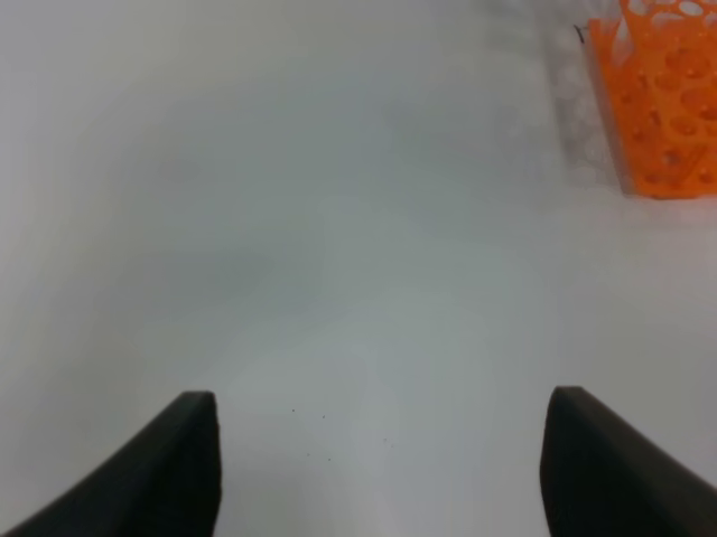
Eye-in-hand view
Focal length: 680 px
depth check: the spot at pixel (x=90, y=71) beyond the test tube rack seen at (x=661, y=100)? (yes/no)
Yes.

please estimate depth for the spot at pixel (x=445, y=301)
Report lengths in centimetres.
38.4 cm.

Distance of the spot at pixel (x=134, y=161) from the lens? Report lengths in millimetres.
417 mm.

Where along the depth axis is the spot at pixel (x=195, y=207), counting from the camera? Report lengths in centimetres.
40.6 cm.

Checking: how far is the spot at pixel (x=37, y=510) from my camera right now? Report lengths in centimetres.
8.3 cm.

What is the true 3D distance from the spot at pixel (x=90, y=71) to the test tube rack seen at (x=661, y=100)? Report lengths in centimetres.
35.2 cm.

